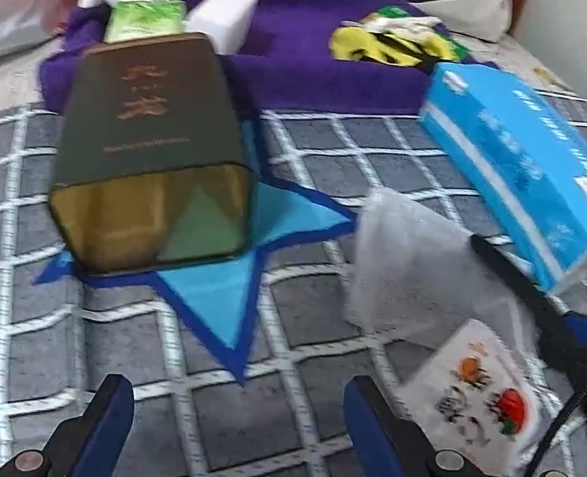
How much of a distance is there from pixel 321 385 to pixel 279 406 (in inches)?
0.75

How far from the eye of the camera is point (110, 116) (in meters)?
0.146

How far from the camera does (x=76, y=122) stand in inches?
5.65

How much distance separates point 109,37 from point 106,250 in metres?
0.180

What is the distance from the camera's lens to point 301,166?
0.228 metres

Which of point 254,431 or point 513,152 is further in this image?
point 513,152

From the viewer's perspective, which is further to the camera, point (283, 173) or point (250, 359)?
point (283, 173)

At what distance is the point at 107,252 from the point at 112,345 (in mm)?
41

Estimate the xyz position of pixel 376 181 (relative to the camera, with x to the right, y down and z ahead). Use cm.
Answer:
(5.0, -3.4, 23.2)

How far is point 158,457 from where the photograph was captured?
4.85 inches

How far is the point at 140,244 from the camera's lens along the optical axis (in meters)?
0.161

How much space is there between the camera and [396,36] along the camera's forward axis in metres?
0.319

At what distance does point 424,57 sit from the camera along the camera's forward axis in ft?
0.971

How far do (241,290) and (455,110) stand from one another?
18.5 centimetres

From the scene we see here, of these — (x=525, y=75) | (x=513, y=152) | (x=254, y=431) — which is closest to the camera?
(x=254, y=431)

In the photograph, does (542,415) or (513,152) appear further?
(513,152)

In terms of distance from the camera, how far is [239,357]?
154 millimetres

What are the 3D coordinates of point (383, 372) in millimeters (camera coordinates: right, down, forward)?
(39, 55, 158)

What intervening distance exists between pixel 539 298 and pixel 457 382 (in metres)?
0.073

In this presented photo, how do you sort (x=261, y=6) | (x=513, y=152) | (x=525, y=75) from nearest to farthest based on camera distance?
(x=513, y=152)
(x=261, y=6)
(x=525, y=75)

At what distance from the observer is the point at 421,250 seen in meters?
0.203

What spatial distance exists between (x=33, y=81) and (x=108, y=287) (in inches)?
9.28

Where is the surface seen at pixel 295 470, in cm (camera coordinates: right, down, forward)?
(0.3, 8.5, 12.9)
